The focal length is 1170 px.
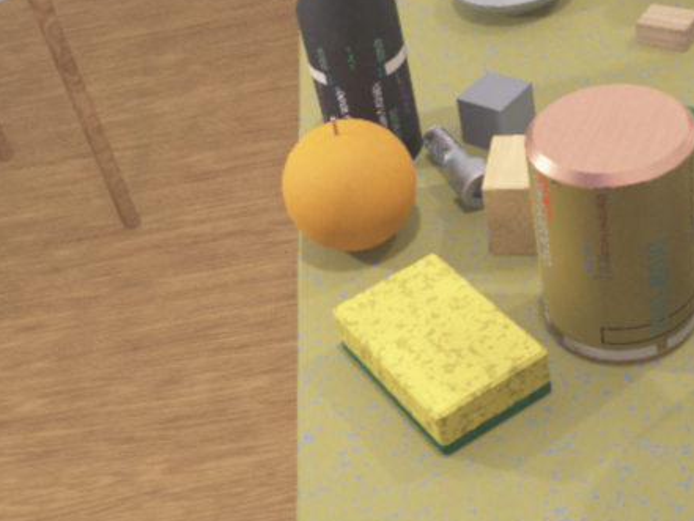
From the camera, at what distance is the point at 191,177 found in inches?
76.97

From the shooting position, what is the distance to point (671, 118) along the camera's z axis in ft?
1.62

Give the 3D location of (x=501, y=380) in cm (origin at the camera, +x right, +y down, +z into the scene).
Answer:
(6.8, 5.3, 51.3)

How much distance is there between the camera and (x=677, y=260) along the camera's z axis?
19.95 inches

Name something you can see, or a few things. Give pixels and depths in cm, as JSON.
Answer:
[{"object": "bolt", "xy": [458, 166], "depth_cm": 64.6}]

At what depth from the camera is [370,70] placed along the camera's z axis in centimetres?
65.0

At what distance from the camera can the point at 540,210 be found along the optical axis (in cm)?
50.9

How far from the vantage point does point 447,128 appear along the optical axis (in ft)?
2.36

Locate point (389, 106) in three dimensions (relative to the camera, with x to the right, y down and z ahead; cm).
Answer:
(2.4, -8.8, 66.8)

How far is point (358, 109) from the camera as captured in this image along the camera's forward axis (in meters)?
0.67

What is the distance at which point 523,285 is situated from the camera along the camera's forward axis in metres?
0.60
